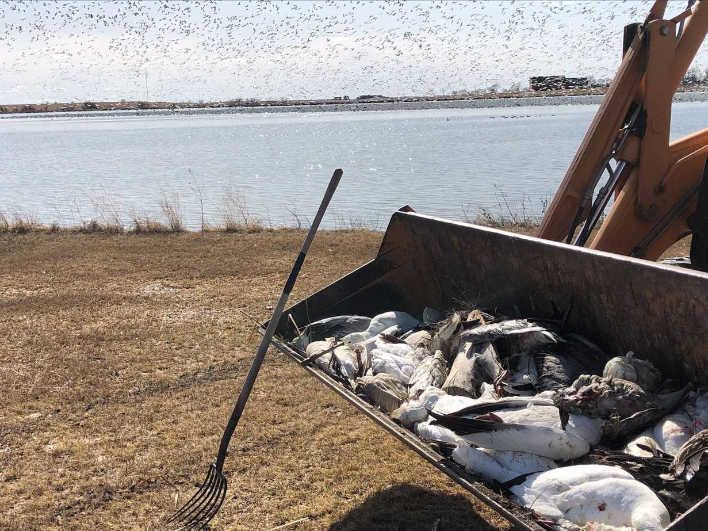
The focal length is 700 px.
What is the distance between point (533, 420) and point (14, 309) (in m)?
6.75

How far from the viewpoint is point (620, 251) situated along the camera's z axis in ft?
13.8

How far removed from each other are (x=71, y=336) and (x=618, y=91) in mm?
5352

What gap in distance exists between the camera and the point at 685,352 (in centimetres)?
288

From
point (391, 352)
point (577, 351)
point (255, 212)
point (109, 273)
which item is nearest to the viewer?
point (577, 351)

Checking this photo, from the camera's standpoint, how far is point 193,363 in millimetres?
6126

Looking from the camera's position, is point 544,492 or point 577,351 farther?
point 577,351

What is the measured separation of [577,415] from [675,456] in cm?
45

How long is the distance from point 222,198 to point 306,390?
47.0 ft

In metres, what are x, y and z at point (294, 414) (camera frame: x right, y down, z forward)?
(-0.43, 1.07, 5.07)

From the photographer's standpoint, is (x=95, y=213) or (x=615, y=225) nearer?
(x=615, y=225)

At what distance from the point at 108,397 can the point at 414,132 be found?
169ft

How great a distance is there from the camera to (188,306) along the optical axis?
794 cm

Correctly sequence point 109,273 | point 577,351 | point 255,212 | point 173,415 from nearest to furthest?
1. point 577,351
2. point 173,415
3. point 109,273
4. point 255,212

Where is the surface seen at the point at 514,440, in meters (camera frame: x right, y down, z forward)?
(0.62, 0.68, 2.70)

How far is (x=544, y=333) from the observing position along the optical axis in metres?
3.42

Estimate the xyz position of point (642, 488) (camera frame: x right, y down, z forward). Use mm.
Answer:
(960, 744, 2336)

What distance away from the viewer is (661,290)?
2896mm

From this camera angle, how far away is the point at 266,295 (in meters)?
8.22

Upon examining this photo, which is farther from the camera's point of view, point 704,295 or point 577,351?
point 577,351

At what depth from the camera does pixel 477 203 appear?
57.0 ft

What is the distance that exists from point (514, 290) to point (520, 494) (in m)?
1.66

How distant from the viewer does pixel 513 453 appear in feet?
8.85
